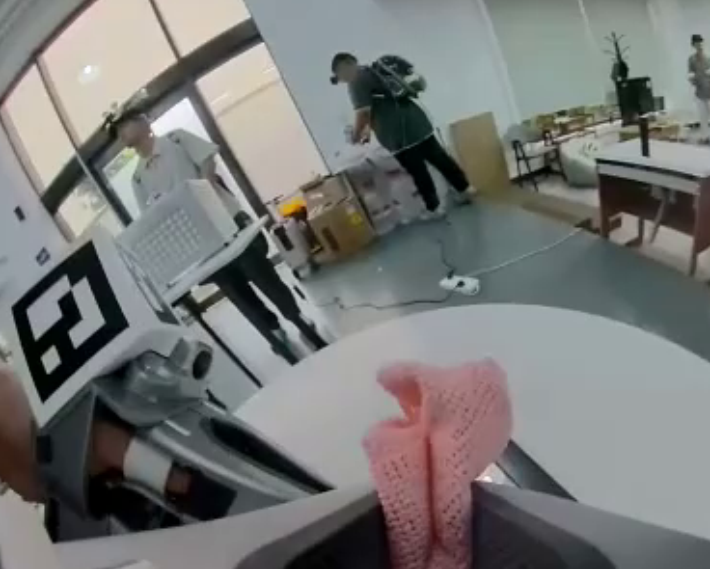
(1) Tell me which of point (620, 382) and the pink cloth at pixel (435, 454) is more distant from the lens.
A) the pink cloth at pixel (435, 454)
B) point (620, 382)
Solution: B) point (620, 382)
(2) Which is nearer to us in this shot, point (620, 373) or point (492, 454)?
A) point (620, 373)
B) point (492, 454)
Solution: B) point (492, 454)
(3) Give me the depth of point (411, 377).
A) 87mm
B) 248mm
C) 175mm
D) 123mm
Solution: A) 87mm
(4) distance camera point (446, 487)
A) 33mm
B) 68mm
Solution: B) 68mm
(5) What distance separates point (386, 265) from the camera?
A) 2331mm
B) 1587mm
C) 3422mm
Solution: A) 2331mm
